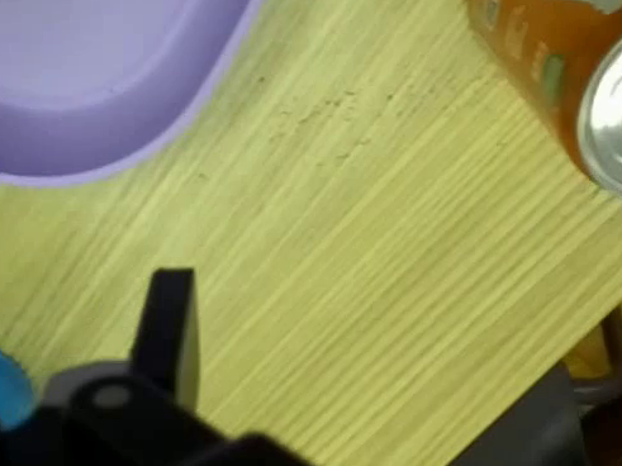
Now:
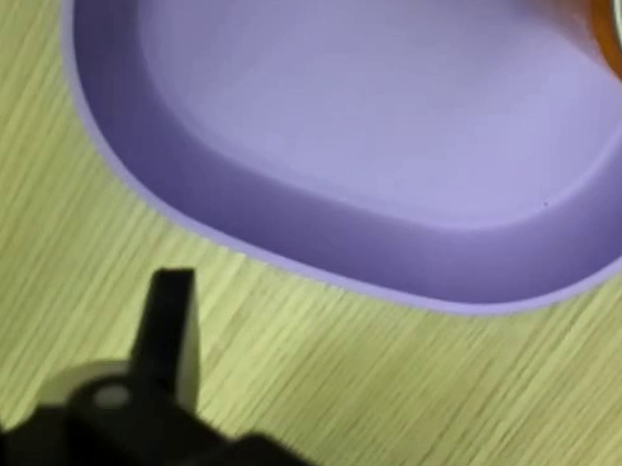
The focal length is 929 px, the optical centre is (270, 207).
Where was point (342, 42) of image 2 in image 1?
out of view
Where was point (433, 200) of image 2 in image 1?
[9, 79]
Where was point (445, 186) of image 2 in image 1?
[19, 66]
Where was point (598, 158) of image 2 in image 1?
[159, 52]
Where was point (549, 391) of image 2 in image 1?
[127, 264]
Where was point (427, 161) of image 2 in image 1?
[0, 41]
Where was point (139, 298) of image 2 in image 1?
out of view
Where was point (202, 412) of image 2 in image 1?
out of view
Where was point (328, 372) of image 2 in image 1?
out of view
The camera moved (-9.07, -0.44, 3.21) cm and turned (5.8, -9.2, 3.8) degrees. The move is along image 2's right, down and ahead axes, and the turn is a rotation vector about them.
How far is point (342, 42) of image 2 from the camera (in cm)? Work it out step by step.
Same point in image 1: out of view, so can't triangulate
Estimated depth: about 28.0 cm
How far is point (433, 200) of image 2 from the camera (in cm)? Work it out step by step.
Same point in image 1: (9, 79)
Lens distortion: small
Corrected for the turn = (9, 79) rotated by (-5.8, 9.2, -3.8) degrees = (161, 188)
Shift in x = 161 - 433 = -272 px
Pixels from centre = 161 - 270 = -109 px
Depth = (focal length * move right - pixels from centre * move ahead) / shift = (929 * (-9.07) - (-109) * 3.21) / (-272) = (-8426.03 - (-349.89)) / (-272) = -8076.14 / (-272) = 29.7 cm
